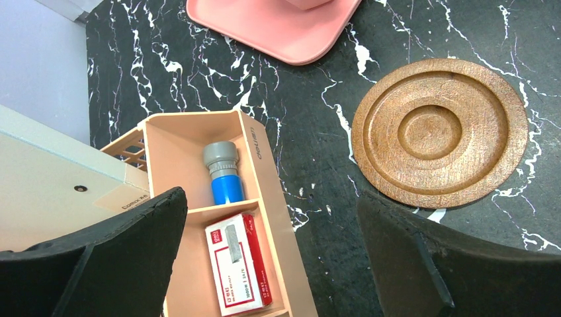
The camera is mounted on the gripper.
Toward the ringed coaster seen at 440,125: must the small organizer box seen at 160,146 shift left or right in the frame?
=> right
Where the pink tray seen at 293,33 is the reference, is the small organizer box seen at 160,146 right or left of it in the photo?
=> left
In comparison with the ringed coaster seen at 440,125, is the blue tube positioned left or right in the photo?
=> left
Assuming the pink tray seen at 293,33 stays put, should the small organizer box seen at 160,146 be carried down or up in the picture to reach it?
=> up
